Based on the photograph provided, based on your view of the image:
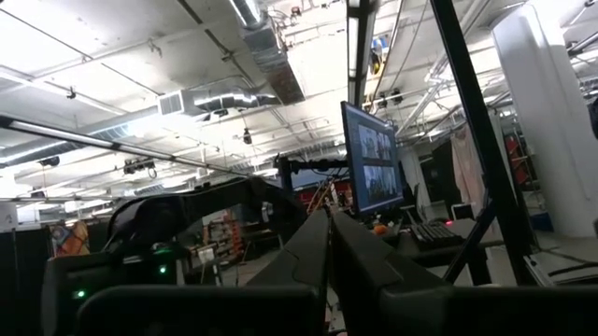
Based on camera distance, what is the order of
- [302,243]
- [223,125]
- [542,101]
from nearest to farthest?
1. [302,243]
2. [542,101]
3. [223,125]

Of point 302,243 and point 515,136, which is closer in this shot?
point 302,243

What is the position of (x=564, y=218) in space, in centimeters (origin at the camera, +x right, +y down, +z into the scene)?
(307.5, 56.2, 349.8)

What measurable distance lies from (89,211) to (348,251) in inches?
240.00

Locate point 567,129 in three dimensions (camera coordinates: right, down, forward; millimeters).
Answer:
(2988, -468, 3363)

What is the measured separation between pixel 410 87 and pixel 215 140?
11.113 ft

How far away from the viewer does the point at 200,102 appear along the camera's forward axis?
12.310ft

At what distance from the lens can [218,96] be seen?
3.796m

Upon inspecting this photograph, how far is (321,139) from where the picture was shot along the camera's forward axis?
18.452ft

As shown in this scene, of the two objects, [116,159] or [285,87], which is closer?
[285,87]

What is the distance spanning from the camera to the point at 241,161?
5.396 metres

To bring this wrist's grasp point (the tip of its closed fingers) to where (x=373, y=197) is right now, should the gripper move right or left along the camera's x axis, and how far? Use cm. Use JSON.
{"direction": "right", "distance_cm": 27.0}

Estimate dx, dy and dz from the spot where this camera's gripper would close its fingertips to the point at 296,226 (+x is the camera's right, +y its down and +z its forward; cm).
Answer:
(-1.9, 8.2, 44.1)

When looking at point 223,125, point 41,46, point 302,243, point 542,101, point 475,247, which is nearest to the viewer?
point 302,243

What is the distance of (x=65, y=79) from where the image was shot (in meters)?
3.188

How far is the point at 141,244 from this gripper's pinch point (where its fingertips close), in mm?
311

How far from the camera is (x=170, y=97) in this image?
12.123 ft

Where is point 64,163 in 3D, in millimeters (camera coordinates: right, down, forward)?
(-3742, -111, 4711)

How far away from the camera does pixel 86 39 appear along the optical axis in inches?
109.59

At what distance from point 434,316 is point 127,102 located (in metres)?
4.429

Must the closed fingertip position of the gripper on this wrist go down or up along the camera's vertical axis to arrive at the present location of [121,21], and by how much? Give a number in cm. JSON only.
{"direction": "up", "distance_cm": 136.8}

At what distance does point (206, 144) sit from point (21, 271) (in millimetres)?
3169

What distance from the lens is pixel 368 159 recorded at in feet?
3.953

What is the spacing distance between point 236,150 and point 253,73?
5.903 feet

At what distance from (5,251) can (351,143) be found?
5.449m

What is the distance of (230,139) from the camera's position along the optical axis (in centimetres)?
533.4
